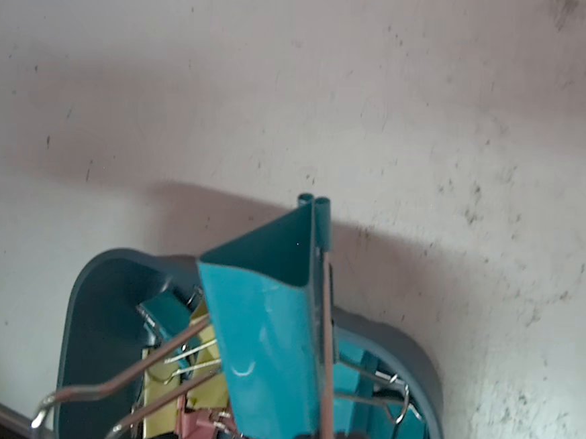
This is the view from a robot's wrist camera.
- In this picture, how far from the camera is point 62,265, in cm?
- It's about 40.6cm away.
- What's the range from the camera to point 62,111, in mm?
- Maybe 401mm.
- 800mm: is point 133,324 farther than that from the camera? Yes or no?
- no
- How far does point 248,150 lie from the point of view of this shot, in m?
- Its depth is about 0.315m.
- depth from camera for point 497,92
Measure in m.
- 0.237m or so.
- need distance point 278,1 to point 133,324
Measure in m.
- Around 0.243m.
